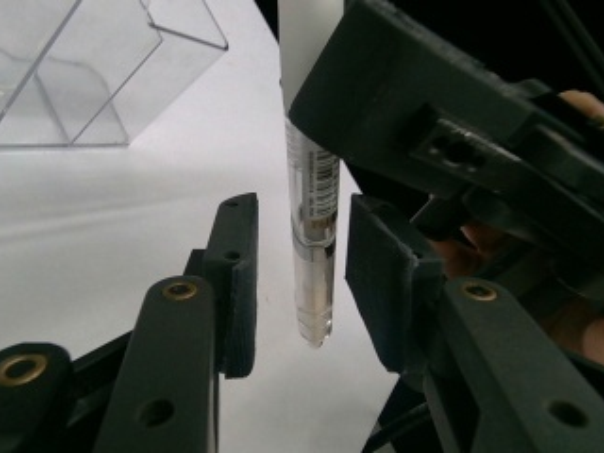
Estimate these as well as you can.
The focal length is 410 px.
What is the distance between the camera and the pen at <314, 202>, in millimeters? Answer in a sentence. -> The distance between the lens and the pen at <314, 202> is 97 millimeters.
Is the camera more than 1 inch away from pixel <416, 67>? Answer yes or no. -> Yes
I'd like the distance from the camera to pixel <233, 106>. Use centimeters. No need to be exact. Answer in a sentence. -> The distance from the camera to pixel <233, 106> is 36 centimeters.
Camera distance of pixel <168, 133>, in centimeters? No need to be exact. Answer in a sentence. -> Relative to the camera, pixel <168, 133> sits at a depth of 27 centimeters.
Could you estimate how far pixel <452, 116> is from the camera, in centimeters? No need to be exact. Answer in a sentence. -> Along the camera's viewing axis, pixel <452, 116> is 7 centimeters out.
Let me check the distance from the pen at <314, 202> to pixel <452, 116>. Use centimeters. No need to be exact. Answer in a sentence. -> The distance separating the pen at <314, 202> and pixel <452, 116> is roughly 4 centimeters.
